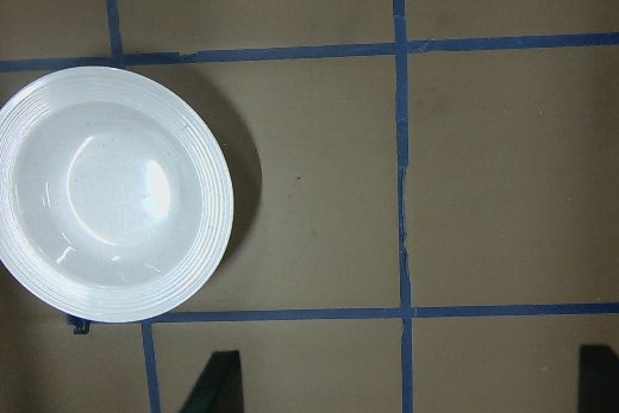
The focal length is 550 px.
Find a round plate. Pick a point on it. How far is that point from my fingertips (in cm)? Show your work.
Where the fingertips would meet: at (407, 363), depth ~ 16.0 cm
Round plate: at (107, 199), depth ~ 49.1 cm
Ahead = object depth - fingertip depth = 49.1 - 16.0 = 33.1 cm
Right of the fingertips ~ -24.5 cm
Down from the fingertips ~ -2.2 cm
Straight-line distance = sqrt(ahead**2 + right**2 + down**2) = sqrt(33.1**2 + (-24.5)**2 + (-2.2)**2) = 41.2 cm
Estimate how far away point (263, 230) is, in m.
0.498
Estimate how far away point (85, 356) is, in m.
0.526
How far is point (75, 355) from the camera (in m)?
0.526
